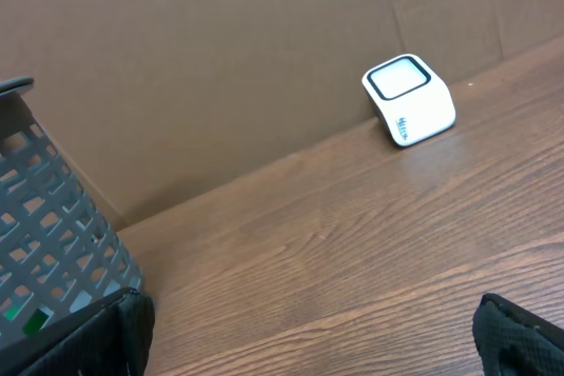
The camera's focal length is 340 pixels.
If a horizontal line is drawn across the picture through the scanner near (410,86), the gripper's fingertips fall below it.
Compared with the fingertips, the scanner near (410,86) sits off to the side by 0.138 metres to the right.
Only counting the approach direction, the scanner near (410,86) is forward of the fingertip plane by 0.403 metres.
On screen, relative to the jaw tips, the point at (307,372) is lower.
